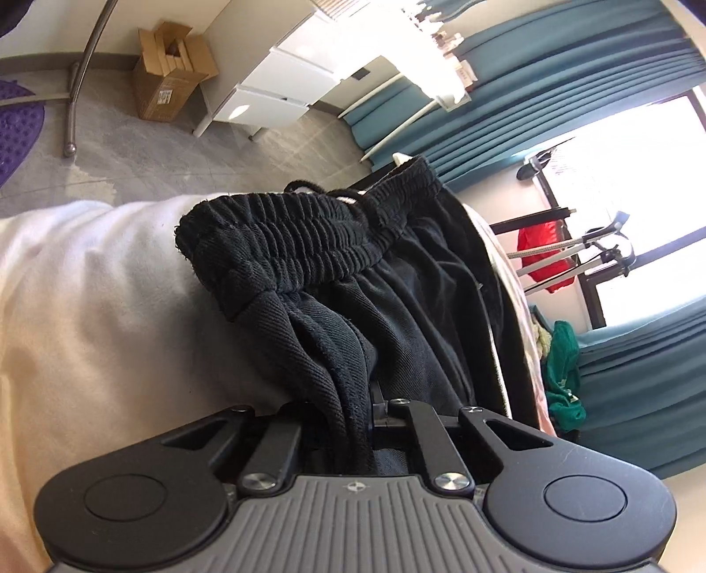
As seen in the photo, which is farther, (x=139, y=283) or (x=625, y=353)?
(x=625, y=353)

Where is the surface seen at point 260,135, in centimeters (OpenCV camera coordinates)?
(-41.5, -75.1, 125.0)

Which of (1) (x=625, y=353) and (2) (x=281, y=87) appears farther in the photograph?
(1) (x=625, y=353)

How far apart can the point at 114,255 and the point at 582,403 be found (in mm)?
2229

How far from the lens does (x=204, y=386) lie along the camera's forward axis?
0.490ft

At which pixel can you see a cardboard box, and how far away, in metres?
(172, 71), 0.700 metres

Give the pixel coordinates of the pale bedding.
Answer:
(88, 318)

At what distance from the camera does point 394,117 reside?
5.870 ft

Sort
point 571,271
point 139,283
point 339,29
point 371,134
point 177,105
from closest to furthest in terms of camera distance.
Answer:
point 139,283 < point 339,29 < point 177,105 < point 571,271 < point 371,134

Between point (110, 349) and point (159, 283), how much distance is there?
47mm

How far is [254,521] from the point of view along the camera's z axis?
4.8 cm

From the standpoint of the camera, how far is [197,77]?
2.582 ft

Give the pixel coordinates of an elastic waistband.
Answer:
(305,238)

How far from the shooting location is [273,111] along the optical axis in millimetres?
1059

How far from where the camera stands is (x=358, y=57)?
2.953 feet

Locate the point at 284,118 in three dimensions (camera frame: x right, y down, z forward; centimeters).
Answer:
(-28.5, -75.2, 113.5)

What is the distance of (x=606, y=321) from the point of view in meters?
1.592

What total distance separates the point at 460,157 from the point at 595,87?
97.2 centimetres

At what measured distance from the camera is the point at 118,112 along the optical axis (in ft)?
2.486

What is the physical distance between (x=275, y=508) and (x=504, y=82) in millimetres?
2091
